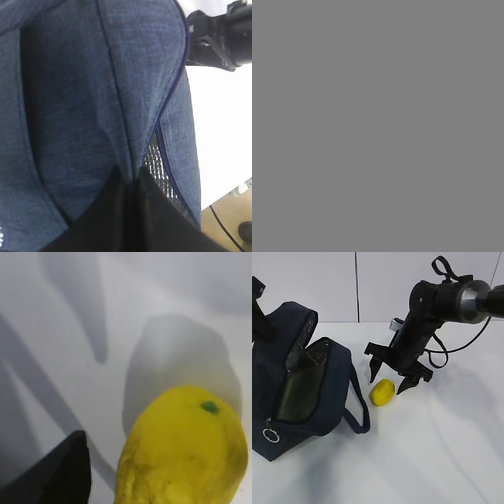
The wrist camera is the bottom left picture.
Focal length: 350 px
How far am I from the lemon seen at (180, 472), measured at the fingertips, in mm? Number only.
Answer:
7
